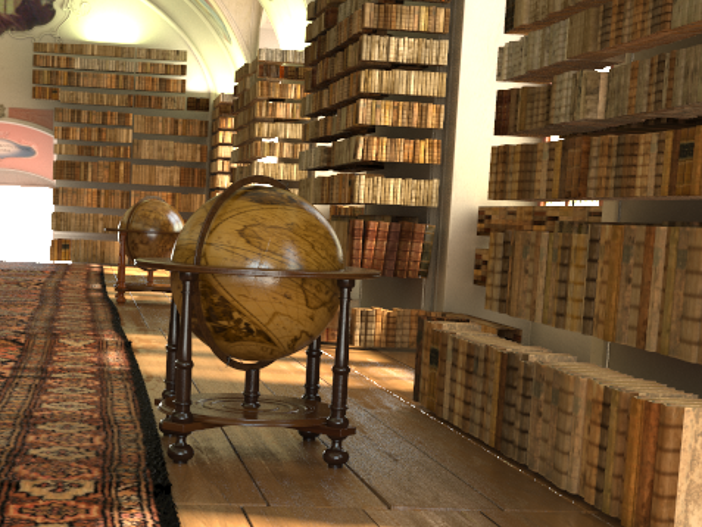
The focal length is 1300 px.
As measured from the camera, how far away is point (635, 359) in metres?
8.39

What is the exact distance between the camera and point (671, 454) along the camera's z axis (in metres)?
5.19

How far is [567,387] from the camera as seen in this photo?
6.14 m

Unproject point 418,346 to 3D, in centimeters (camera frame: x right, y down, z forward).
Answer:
(45, 56, 886)

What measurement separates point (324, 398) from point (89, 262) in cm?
2037

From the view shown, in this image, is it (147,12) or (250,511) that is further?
(147,12)

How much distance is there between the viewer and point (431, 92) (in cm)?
1297

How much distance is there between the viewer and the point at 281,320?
21.1ft

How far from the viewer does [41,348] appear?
36.0ft

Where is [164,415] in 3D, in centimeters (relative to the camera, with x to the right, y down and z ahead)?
(-113, 92, 781)

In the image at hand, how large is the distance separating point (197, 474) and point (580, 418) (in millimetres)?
1793

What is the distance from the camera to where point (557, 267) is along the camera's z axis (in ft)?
24.4

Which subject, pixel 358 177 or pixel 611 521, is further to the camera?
pixel 358 177

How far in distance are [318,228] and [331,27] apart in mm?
8768

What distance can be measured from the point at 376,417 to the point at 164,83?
2196 centimetres

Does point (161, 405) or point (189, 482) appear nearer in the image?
point (189, 482)

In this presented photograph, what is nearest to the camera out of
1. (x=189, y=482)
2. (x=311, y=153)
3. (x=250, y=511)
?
(x=250, y=511)

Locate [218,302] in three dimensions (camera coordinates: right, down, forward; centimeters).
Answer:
(-65, 19, 639)

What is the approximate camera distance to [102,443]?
6.58m

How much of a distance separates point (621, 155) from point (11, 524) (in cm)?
353

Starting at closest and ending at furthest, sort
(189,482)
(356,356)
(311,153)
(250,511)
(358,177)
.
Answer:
(250,511) < (189,482) < (356,356) < (358,177) < (311,153)

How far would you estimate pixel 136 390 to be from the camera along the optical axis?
8.67 metres

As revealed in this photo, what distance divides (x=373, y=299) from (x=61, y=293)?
4872 millimetres
